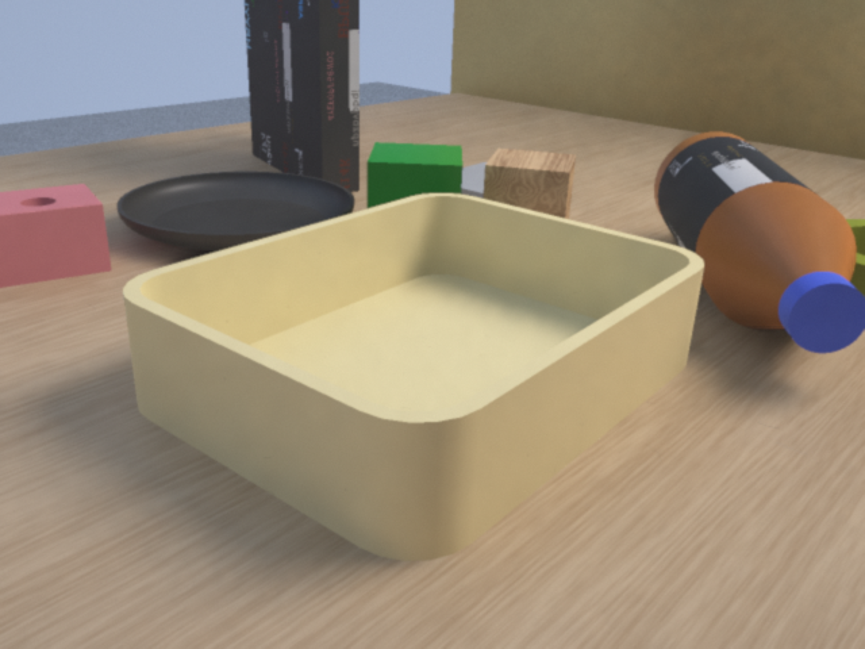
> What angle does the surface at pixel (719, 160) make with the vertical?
Approx. 65 deg.
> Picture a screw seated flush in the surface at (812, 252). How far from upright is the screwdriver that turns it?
Approx. 27 deg.
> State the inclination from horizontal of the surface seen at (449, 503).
Approx. 90 deg.
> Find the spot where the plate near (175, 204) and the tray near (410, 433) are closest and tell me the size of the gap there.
Approx. 0.063 m.
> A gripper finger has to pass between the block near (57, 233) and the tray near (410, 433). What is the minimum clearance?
Approx. 0.121 m.
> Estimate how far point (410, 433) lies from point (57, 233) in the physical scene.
Approx. 0.277 m.
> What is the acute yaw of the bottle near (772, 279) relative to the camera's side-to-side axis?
Approx. 85 deg.
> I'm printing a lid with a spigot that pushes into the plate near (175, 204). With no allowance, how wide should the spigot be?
Approx. 0.136 m.
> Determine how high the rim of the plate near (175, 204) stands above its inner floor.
Approx. 0.015 m.
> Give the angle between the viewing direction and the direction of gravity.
Approx. 66 deg.
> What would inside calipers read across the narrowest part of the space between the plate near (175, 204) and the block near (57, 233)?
Approx. 0.016 m.
